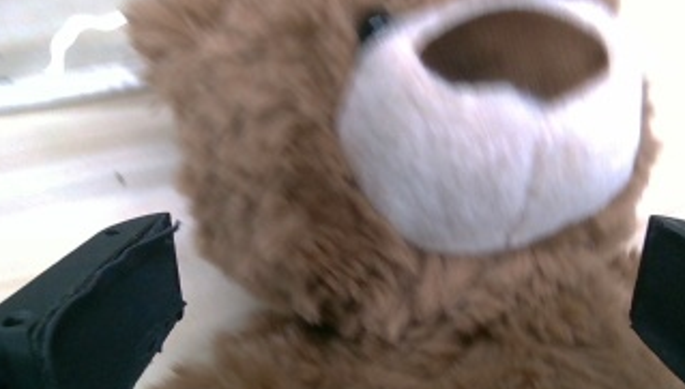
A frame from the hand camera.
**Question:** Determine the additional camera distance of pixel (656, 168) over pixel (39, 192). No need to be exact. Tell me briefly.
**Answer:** How much farther pixel (656, 168) is than pixel (39, 192) from the camera: 33 mm.

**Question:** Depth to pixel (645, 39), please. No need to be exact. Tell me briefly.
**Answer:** The z-distance from the camera to pixel (645, 39) is 237 mm.

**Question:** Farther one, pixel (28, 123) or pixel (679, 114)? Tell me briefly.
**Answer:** In this photo, of pixel (28, 123) and pixel (679, 114), the more distant one is pixel (679, 114).

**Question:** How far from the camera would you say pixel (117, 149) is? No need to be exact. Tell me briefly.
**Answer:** The range from the camera to pixel (117, 149) is 191 mm.

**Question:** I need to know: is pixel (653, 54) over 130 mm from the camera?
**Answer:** yes

